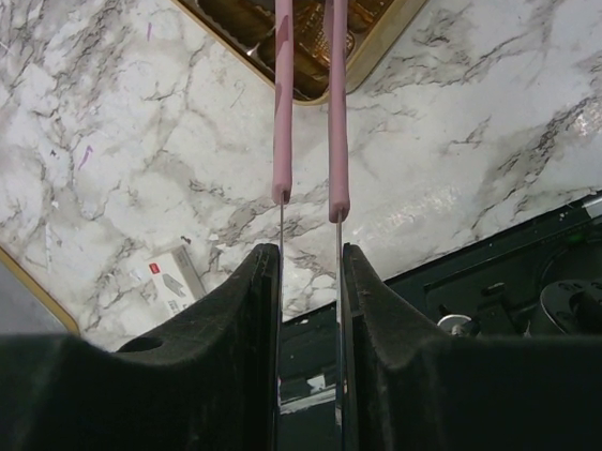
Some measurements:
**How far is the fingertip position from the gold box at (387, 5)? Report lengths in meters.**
0.129

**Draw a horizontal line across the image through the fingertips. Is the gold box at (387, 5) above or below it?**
above

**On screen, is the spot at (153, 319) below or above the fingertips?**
below

